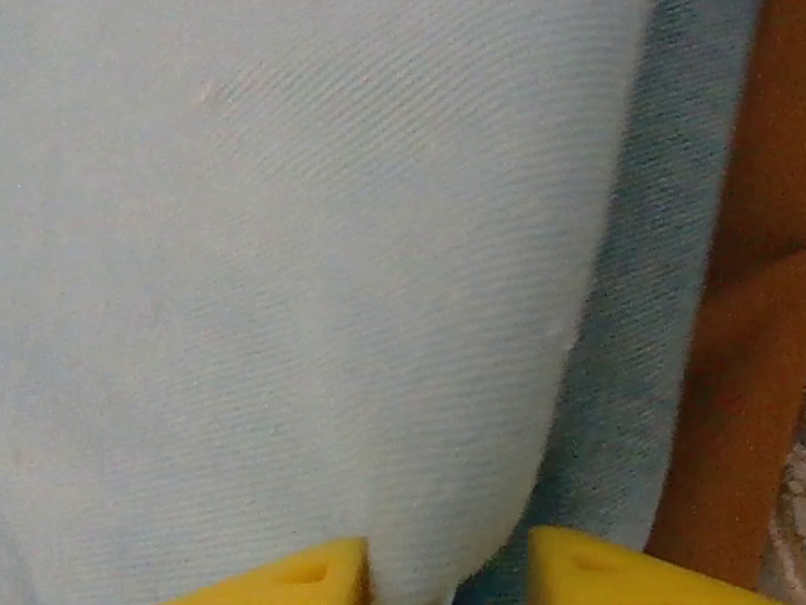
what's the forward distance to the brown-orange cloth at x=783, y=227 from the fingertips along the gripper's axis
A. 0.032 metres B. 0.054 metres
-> B. 0.054 metres
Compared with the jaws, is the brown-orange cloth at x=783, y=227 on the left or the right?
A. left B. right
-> B. right
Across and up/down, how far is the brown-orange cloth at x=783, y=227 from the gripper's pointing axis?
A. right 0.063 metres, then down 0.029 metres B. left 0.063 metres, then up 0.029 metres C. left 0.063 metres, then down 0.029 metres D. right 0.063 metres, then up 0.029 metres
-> D. right 0.063 metres, then up 0.029 metres
